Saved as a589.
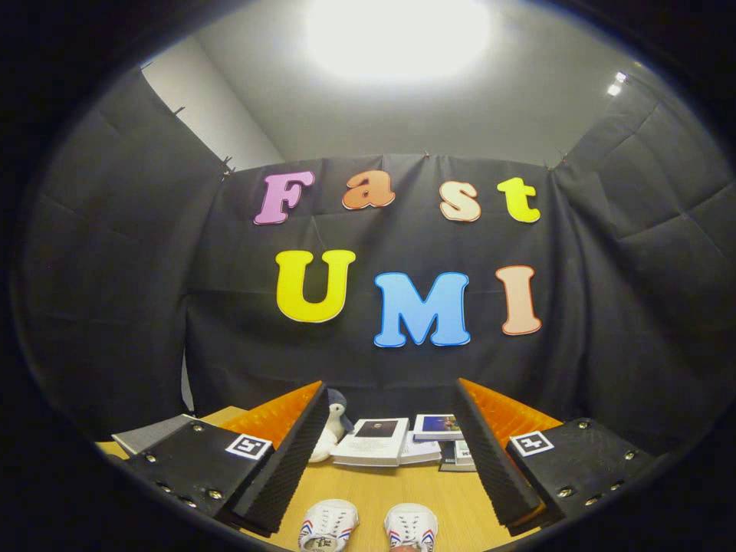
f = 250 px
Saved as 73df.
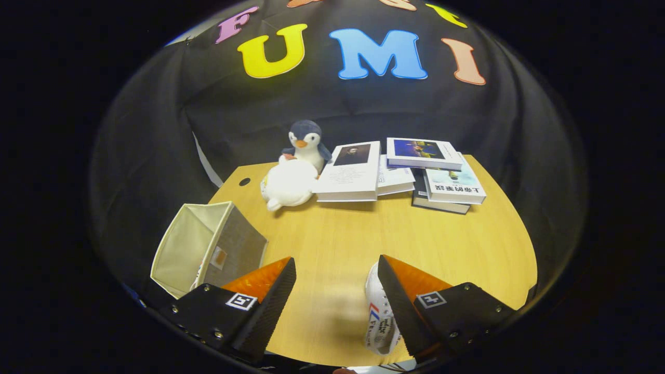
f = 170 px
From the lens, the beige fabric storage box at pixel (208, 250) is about 21 centimeters away.
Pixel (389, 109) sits 60 centimeters from the camera.
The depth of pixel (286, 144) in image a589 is 254 centimeters.
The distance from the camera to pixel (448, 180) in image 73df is 39 centimeters.
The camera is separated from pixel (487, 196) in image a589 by 102 centimeters.
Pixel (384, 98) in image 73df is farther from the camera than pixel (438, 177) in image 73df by 16 centimeters.
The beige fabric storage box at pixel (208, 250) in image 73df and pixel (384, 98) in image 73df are 77 centimeters apart.
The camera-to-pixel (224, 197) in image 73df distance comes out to 63 centimeters.
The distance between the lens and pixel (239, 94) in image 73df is 58 centimeters.
